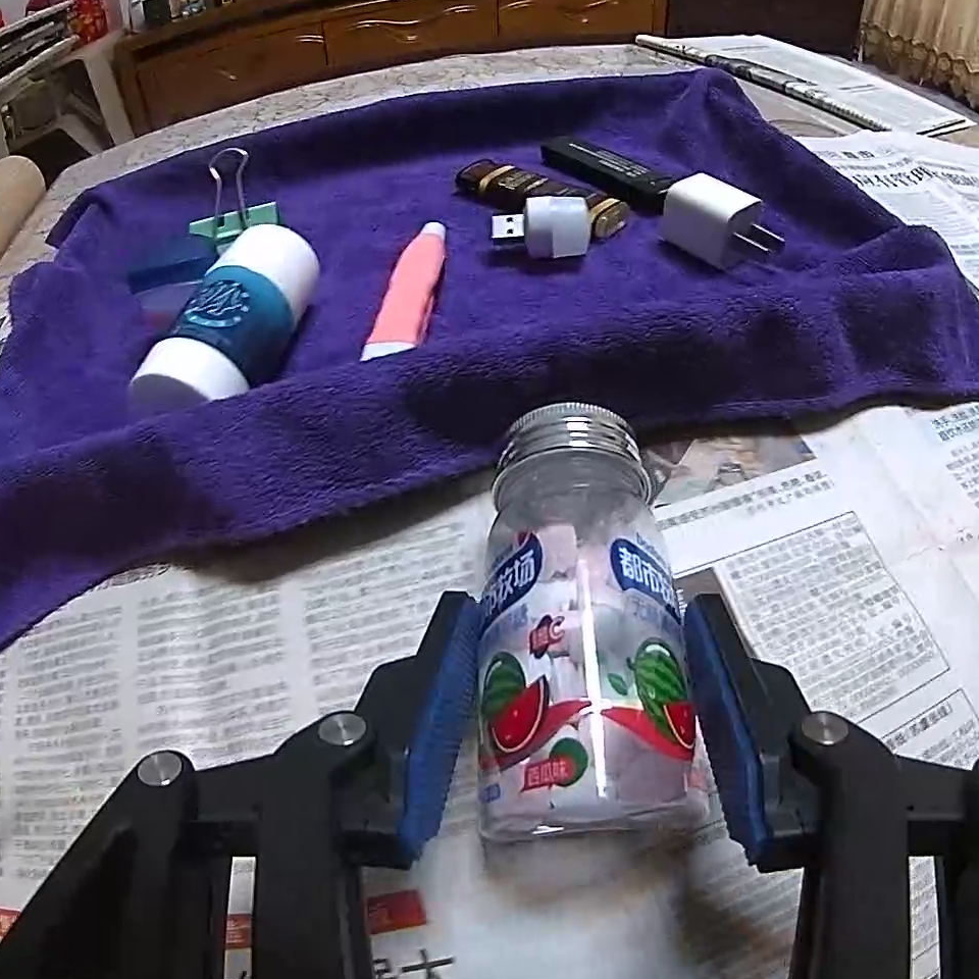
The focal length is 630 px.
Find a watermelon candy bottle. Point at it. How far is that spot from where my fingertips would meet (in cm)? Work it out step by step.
Where the fingertips would meet: at (580, 617), depth: about 13.1 cm
Watermelon candy bottle: at (586, 725), depth: about 8.3 cm
Ahead = object depth - fingertip depth = 8.3 - 13.1 = -4.8 cm
Right of the fingertips: about 0.1 cm
Down from the fingertips: about 0.4 cm
Distance = sqrt(ahead^2 + right^2 + down^2) = sqrt((-4.8)^2 + 0.1^2 + 0.4^2) = 4.8 cm
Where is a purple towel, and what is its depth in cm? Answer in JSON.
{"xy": [65, 496], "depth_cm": 12.2}
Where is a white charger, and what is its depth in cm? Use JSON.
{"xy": [711, 219], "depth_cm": 21.5}
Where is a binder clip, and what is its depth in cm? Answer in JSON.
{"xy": [229, 223], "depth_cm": 21.8}
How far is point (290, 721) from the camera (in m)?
0.120
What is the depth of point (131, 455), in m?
0.124
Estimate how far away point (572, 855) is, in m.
0.107
